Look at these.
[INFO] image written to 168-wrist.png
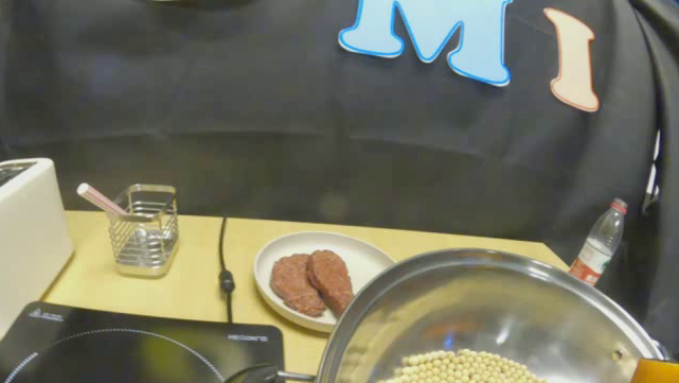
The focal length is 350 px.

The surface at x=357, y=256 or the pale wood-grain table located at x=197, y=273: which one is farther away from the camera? surface at x=357, y=256
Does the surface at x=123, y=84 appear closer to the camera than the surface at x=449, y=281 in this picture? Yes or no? No
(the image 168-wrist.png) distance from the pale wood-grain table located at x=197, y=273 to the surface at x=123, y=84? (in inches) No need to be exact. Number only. 16
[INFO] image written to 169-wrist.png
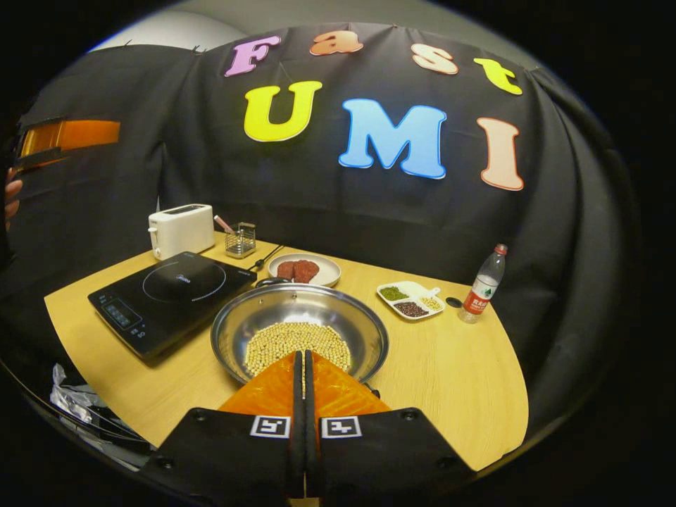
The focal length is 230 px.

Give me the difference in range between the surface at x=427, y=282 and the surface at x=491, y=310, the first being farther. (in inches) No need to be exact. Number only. 6
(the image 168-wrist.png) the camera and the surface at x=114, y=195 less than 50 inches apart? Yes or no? Yes
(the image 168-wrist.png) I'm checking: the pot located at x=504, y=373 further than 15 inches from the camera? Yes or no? No
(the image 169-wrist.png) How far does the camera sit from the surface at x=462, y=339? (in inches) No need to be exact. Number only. 17
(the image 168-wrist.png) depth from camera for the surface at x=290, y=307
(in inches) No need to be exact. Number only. 16
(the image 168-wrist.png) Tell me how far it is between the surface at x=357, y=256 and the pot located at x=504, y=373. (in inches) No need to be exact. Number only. 13
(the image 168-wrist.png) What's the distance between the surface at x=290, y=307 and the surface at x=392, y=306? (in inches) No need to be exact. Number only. 9
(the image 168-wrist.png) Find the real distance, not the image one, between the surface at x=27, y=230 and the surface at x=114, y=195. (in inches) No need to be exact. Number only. 12
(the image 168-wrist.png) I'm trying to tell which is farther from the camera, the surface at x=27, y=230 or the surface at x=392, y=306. surface at x=27, y=230
